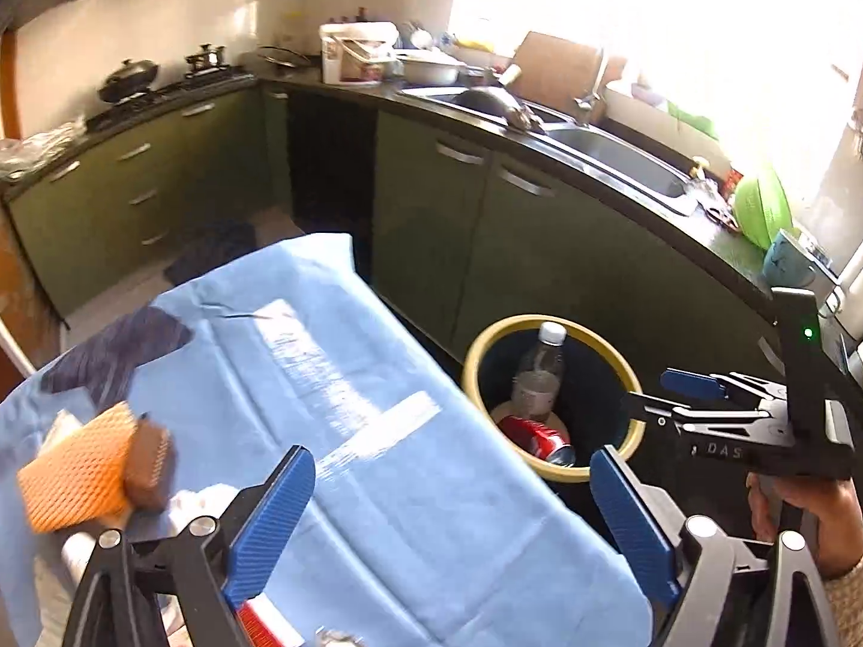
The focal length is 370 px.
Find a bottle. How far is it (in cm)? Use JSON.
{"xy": [536, 385], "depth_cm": 49.7}
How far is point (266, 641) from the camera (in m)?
0.159
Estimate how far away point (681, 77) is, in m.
0.703
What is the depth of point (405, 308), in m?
1.276
